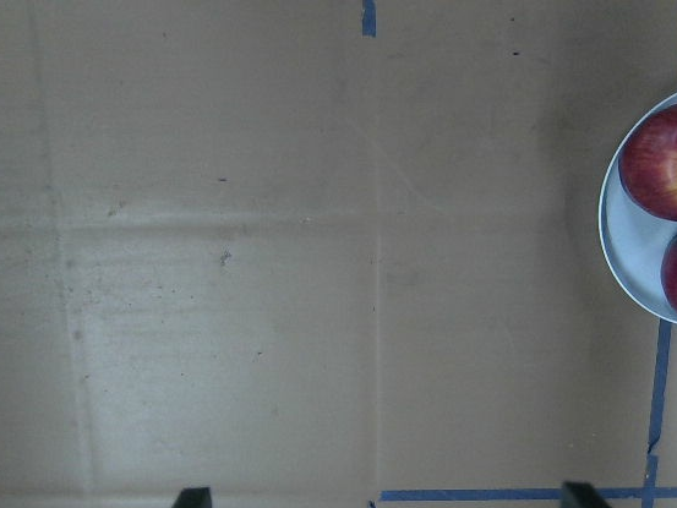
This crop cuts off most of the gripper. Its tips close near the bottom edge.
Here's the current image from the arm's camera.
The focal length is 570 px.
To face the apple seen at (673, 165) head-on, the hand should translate 20.2 centimetres right and 12.0 centimetres up.
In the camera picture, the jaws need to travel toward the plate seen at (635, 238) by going up.
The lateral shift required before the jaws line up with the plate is 21.3 centimetres right.
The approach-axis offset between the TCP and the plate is 28.8 centimetres.
